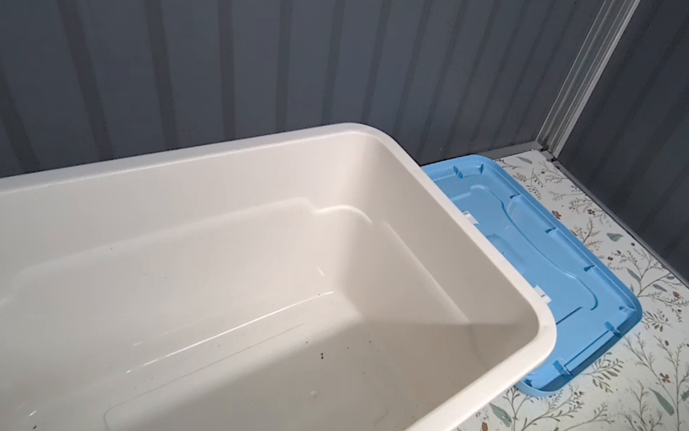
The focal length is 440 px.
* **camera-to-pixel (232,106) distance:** 50.4 centimetres
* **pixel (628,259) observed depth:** 59.7 centimetres
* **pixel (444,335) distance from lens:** 34.5 centimetres
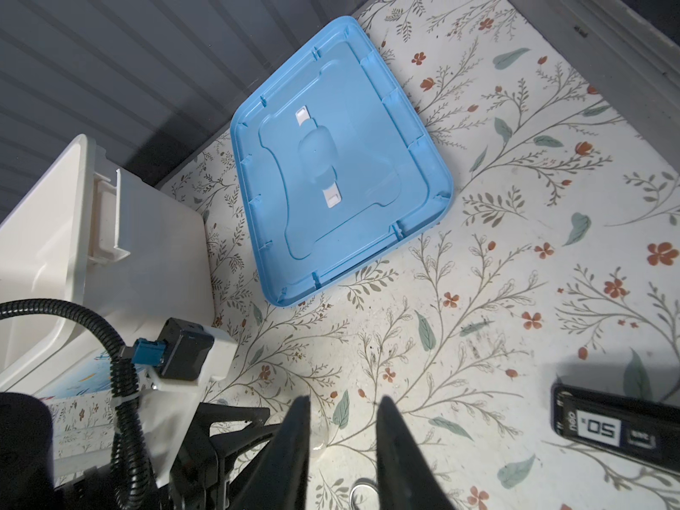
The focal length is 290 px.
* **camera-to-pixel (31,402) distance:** 14.8 centimetres
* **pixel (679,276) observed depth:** 19.2 centimetres
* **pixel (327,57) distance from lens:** 40.6 centimetres
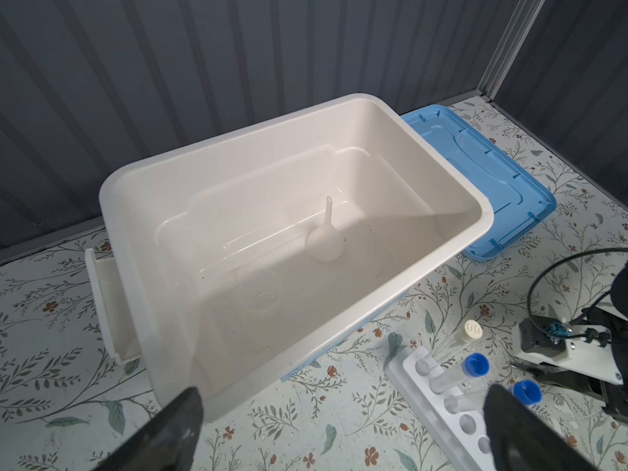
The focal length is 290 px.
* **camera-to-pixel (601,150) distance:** 57.2 centimetres
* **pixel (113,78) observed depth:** 37.9 centimetres
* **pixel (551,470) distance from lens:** 5.9 centimetres
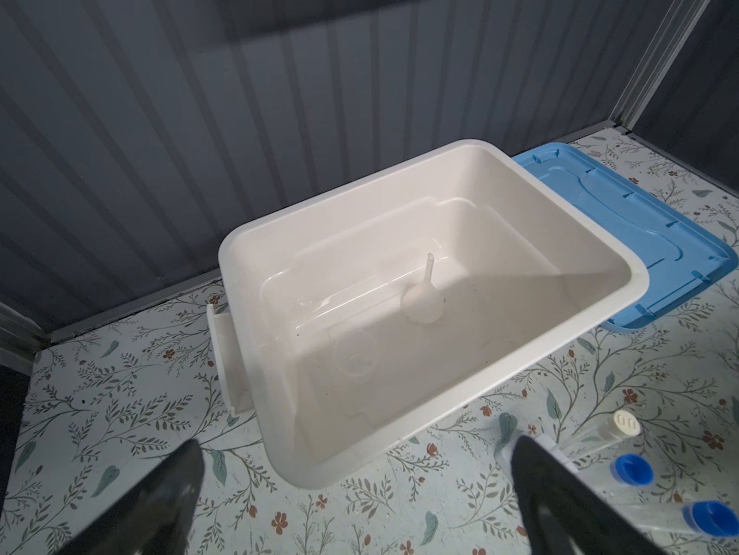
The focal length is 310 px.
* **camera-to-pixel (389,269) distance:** 45.6 centimetres
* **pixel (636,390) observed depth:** 37.9 centimetres
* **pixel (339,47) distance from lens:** 38.6 centimetres
